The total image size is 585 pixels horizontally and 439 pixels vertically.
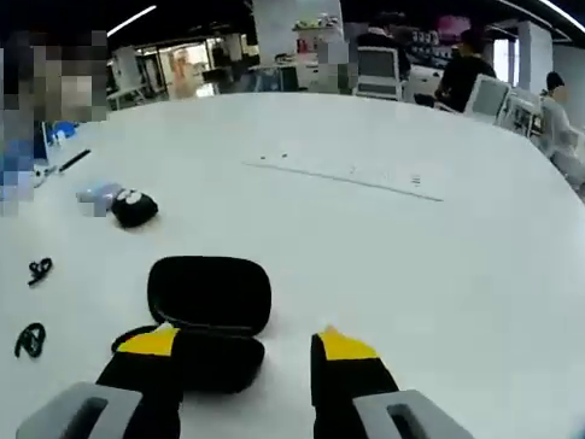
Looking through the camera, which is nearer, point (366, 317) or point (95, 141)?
point (366, 317)

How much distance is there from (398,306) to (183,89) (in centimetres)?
582.9

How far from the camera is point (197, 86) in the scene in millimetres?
4726

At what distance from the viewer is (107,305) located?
0.17m

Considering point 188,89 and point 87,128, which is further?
point 188,89

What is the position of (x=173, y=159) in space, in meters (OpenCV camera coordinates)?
(-0.214, -0.109, 0.416)

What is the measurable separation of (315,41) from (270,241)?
3805mm

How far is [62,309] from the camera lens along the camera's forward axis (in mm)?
158

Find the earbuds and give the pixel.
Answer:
[29, 340]

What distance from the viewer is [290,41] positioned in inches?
165.33

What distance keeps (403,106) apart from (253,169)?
0.57 m

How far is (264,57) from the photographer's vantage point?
4.60m

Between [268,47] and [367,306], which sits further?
[268,47]

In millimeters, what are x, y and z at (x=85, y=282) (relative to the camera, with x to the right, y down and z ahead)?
(-206, 68, 189)

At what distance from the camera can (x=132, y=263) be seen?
0.21m

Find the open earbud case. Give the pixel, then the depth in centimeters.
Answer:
(209, 306), 15.4 centimeters

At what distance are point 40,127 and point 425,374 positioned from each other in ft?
3.04

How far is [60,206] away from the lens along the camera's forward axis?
31.4 centimetres

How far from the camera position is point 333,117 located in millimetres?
561
